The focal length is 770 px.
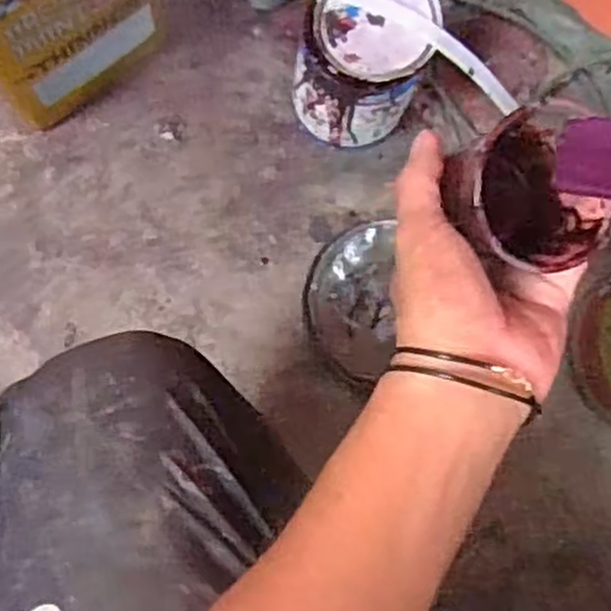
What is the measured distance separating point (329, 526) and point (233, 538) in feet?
0.211

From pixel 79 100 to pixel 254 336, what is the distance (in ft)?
0.878

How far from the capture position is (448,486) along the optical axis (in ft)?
1.076

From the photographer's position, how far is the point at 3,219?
67.3 centimetres

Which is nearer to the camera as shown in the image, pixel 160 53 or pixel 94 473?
pixel 94 473

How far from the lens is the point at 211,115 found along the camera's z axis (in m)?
0.705

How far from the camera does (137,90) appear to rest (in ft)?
2.306

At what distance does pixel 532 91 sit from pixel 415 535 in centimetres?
52.4

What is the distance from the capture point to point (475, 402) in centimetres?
34.5

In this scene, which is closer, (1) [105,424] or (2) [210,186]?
(1) [105,424]

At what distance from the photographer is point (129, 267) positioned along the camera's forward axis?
67.7 centimetres

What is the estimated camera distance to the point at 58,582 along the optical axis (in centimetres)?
33.0

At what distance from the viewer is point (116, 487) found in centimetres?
34.4

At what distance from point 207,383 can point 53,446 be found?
0.288 ft

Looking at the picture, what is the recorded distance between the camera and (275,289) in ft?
2.247

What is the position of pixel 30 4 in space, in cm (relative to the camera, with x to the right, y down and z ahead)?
(-18.8, -20.5, 51.0)

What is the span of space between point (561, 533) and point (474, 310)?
411 millimetres

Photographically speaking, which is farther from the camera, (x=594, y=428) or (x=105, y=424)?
(x=594, y=428)

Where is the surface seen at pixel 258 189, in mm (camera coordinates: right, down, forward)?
(-45, -104, 699)

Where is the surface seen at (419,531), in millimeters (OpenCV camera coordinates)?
(45, 93, 318)

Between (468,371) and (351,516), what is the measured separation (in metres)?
0.084
